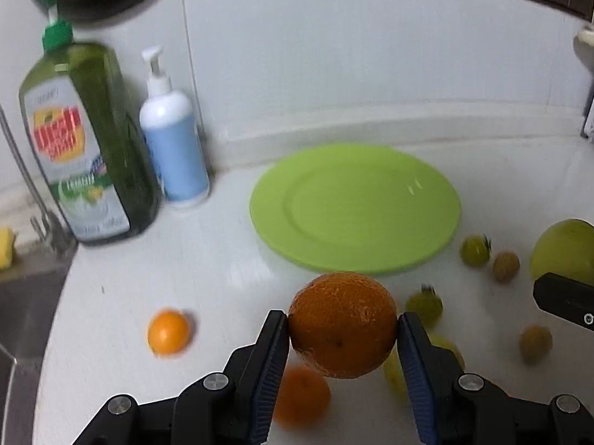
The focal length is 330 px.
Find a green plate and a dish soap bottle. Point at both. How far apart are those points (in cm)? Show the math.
Green plate: at (345, 205), depth ≈ 36.0 cm
Dish soap bottle: at (169, 129), depth ≈ 29.3 cm
Difference in the image plane ≈ 19.2 cm
Depth difference = 36.0 − 29.3 = 6.7 cm
Straight-line distance = √(difference in the image plane² + depth difference²) = √(19.2² + 6.7²) = 20.3 cm
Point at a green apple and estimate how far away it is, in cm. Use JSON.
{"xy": [571, 249], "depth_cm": 13.9}
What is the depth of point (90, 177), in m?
0.258
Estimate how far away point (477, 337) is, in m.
0.244
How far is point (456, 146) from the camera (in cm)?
48.4
